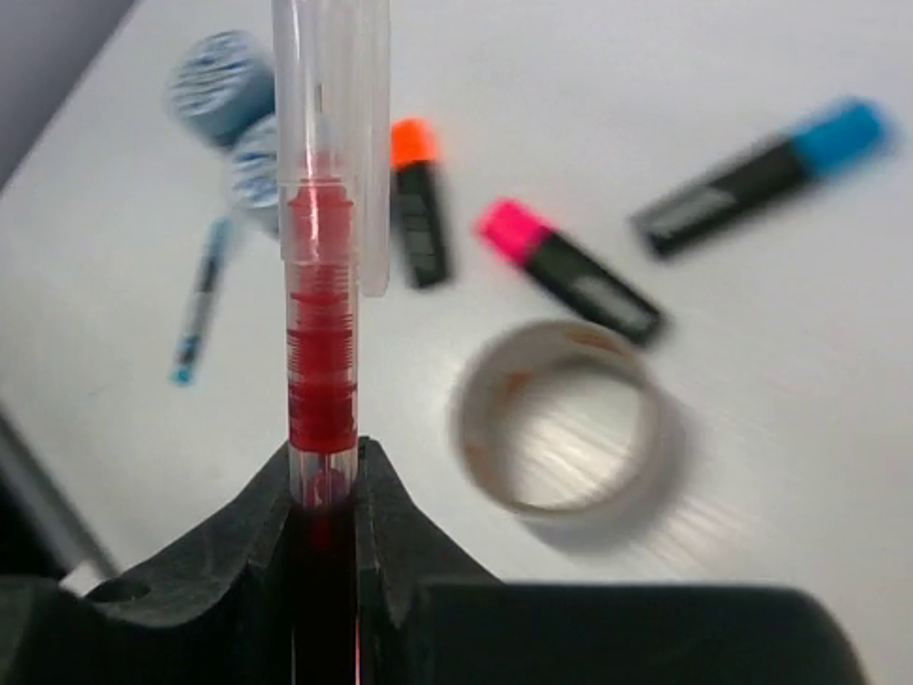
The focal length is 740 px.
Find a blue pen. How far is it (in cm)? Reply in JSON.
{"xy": [217, 243], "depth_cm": 49.3}
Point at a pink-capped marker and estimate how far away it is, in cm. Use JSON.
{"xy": [514, 230], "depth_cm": 37.0}
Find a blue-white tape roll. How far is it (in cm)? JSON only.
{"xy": [221, 85], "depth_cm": 43.8}
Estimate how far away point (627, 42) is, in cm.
39.5
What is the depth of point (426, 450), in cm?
37.0
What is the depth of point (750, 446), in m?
0.301
